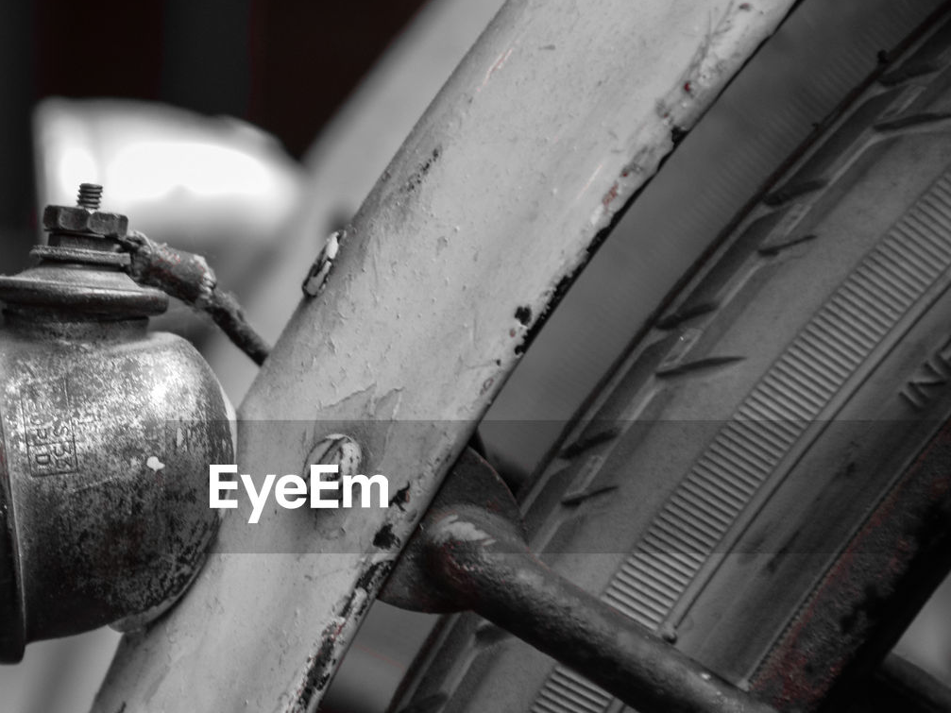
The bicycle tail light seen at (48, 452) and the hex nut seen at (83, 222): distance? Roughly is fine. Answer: 35 mm
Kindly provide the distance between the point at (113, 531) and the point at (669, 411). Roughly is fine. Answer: 78 mm
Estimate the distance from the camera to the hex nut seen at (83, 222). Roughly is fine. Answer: 258 mm
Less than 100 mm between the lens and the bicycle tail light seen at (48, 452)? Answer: no
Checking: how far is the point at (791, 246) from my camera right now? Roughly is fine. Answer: 266 mm
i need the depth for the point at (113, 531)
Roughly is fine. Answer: 246 mm
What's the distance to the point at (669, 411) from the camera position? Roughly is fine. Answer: 267 mm
